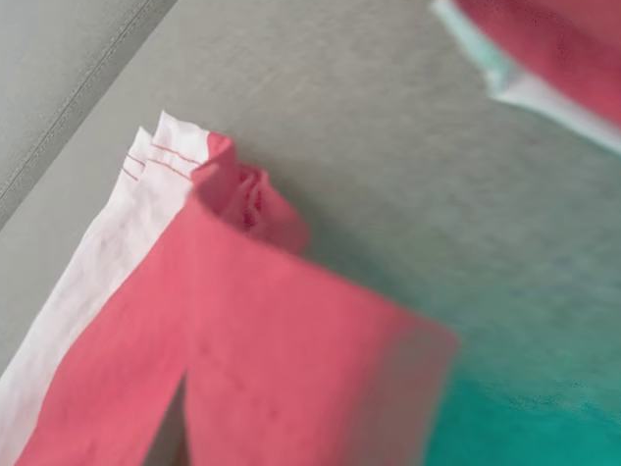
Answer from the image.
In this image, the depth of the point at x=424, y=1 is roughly 13.3 cm.
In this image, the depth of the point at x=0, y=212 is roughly 47.1 cm.
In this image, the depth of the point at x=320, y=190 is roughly 12.9 cm.
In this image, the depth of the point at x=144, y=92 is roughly 22.7 cm.
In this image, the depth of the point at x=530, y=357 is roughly 8.8 cm.
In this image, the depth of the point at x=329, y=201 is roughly 12.5 cm.
